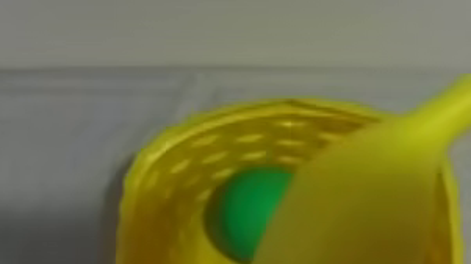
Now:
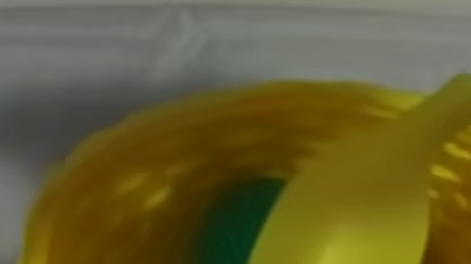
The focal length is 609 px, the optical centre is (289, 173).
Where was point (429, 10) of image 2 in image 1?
[363, 64]
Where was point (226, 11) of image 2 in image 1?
[225, 70]
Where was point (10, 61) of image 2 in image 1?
[71, 103]
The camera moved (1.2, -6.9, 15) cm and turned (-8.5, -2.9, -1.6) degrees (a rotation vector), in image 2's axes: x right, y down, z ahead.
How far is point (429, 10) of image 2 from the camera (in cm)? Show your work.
In image 1: (363, 64)
Lens distortion: too large to triangulate
Estimated depth ≈ 32.0 cm
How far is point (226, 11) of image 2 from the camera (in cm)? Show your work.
In image 1: (225, 70)
Lens distortion: too large to triangulate
Estimated depth ≈ 33.8 cm
